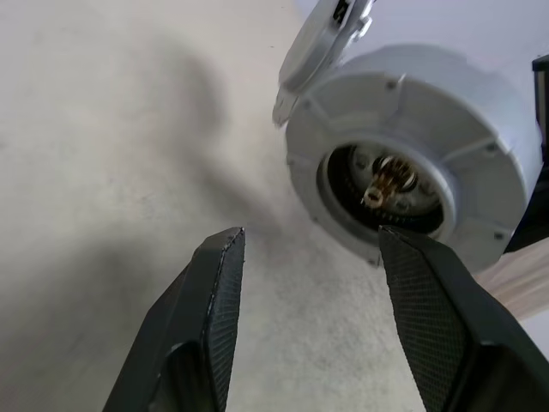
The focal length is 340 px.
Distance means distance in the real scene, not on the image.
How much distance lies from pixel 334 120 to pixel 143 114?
119 millimetres

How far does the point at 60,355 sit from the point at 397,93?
0.426 feet

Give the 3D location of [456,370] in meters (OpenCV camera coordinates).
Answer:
(0.033, 0.029, 0.060)

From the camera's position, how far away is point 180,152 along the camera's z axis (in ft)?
0.636

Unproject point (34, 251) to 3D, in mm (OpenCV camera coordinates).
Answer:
(-81, 15, 113)

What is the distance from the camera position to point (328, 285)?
21.5 centimetres

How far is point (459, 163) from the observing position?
104 mm

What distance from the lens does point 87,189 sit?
0.140 m

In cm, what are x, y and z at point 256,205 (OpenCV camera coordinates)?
(-1.1, -0.1, 21.0)

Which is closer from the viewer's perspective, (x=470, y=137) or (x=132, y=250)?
(x=470, y=137)

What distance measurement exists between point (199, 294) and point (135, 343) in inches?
0.56

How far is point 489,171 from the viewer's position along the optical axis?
0.100 meters

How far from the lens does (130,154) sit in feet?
0.545

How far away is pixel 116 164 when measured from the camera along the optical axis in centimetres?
15.7

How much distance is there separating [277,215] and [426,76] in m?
0.135

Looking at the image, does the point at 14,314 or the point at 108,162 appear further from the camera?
the point at 108,162

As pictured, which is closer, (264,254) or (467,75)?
(467,75)

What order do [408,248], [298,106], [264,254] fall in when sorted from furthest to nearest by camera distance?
[264,254], [298,106], [408,248]

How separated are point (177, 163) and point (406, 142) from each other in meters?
0.123

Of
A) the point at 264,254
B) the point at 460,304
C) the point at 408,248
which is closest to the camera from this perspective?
the point at 460,304

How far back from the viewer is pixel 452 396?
0.062m

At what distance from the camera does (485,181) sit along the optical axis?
10.3 cm
